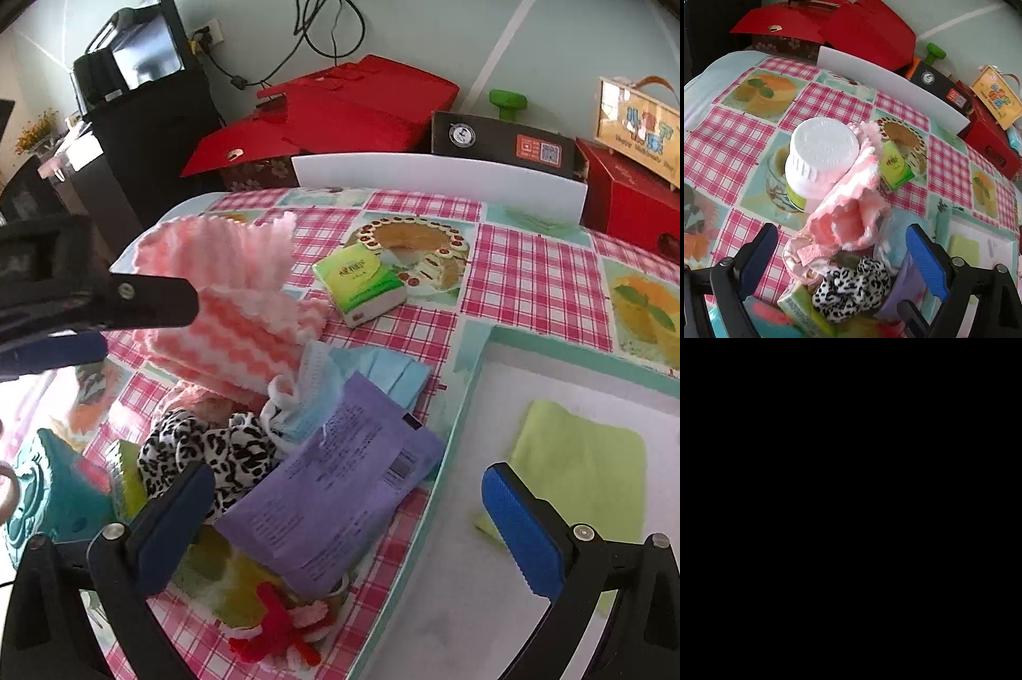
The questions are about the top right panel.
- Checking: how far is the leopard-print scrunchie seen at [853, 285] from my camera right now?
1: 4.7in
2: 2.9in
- 1
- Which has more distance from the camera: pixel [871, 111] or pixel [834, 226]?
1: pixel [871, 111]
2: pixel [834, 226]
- 1
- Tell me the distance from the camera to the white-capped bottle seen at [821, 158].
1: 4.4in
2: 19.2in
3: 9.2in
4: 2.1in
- 1
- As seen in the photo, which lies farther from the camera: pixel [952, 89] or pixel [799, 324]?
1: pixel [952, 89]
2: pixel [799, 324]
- 1
